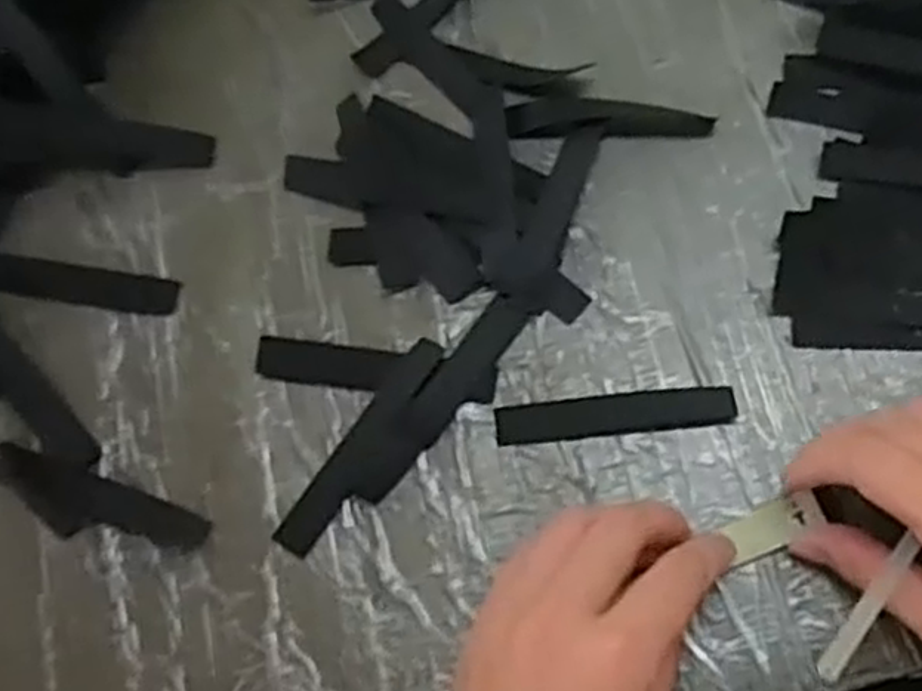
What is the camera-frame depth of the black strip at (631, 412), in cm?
40.3
